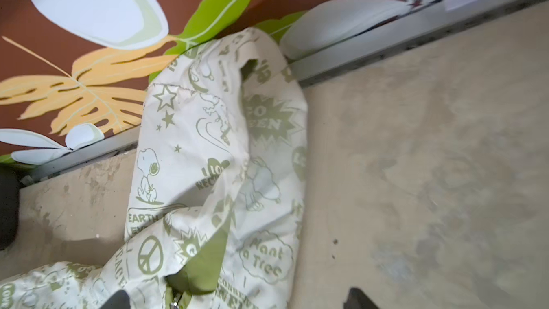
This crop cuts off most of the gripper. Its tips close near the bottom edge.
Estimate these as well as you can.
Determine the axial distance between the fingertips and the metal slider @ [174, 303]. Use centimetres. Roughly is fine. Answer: 11 centimetres
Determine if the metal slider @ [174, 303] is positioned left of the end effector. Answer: Yes
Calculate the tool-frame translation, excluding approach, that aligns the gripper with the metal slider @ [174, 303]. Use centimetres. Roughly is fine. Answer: Left 6 centimetres, then down 16 centimetres
